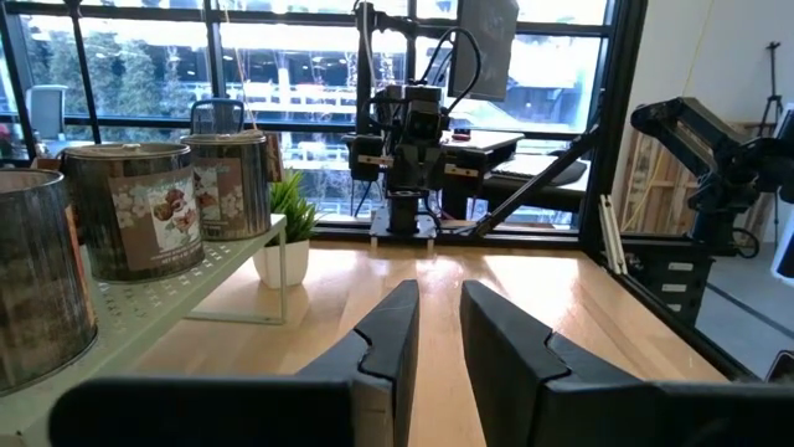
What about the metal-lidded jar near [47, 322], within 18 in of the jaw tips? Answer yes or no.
yes
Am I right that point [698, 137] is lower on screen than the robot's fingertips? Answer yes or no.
no
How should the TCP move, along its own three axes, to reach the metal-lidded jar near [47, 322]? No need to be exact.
left 17 cm; down 5 cm; forward 6 cm
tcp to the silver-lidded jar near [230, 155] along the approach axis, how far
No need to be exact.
26 cm
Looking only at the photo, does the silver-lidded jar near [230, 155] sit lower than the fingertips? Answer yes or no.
no
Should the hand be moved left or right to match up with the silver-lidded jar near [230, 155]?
left
